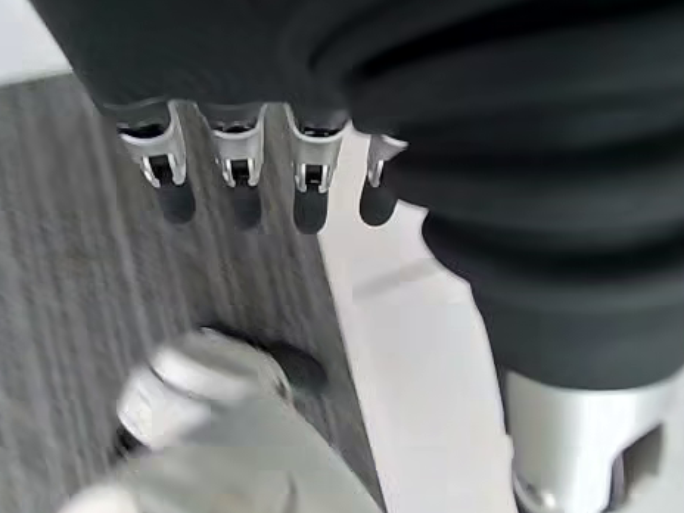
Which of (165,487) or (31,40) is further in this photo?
(31,40)

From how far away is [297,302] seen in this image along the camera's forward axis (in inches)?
25.21

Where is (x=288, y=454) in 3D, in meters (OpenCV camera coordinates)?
(-0.011, 0.041, 0.091)

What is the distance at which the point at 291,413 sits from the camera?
0.112 m

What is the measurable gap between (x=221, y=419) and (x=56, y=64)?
71.8cm

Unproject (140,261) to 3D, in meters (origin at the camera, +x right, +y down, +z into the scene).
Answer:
(-0.277, 0.008, 0.626)

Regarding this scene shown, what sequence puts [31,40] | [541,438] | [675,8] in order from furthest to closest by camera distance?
[31,40], [541,438], [675,8]

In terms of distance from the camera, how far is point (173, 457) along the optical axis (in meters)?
0.079

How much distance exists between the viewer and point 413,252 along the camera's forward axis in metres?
0.438

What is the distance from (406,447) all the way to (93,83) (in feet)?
1.927

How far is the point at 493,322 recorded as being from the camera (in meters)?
0.064

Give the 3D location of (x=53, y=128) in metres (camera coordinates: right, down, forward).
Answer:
(-0.398, -0.174, 0.643)

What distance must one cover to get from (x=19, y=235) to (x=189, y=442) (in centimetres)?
67.0

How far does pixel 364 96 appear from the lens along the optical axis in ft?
0.209

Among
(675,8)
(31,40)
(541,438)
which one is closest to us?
(675,8)

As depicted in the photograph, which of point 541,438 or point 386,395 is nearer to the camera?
point 541,438

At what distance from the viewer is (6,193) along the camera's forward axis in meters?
0.620

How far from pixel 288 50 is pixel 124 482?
71 millimetres

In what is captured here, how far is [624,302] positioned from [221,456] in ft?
0.226

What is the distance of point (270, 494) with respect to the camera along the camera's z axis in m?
0.079

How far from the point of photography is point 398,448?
0.603 metres

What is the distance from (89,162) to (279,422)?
656 millimetres

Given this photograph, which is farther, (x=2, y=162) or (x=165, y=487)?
(x=2, y=162)
